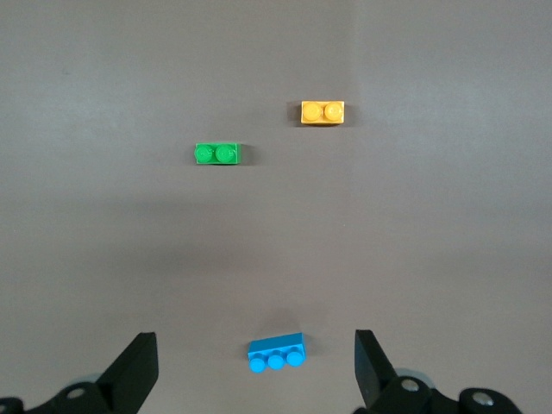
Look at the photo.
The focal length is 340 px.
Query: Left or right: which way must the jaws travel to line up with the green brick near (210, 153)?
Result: left
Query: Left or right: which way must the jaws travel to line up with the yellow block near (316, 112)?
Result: right
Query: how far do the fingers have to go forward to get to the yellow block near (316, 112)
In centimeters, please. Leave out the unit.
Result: 33.8
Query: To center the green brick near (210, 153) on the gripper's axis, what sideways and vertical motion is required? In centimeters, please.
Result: 9.1 to the left, 11.8 up
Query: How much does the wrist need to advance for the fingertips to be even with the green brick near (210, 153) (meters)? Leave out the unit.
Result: 0.338
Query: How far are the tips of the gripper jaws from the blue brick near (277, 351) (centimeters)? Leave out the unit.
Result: 42.5
